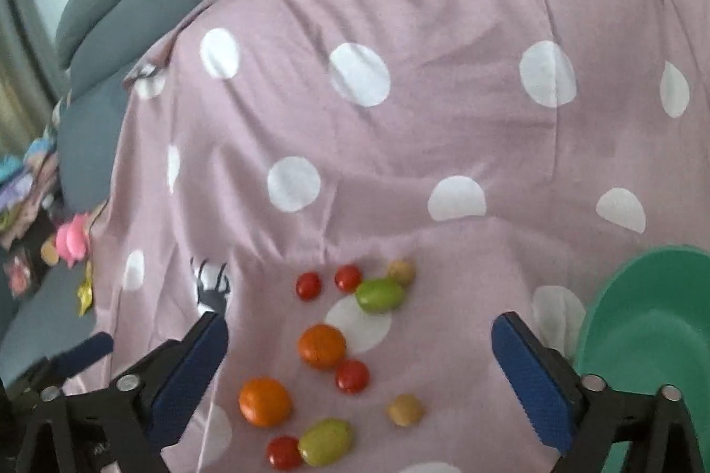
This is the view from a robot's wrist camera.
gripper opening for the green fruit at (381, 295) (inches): 1.8
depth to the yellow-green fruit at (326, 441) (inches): 7.8
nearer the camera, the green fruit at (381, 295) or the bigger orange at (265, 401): bigger orange
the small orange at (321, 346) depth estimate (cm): 26.3
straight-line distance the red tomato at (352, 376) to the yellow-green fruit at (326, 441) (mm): 60
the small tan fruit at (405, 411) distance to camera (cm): 20.8
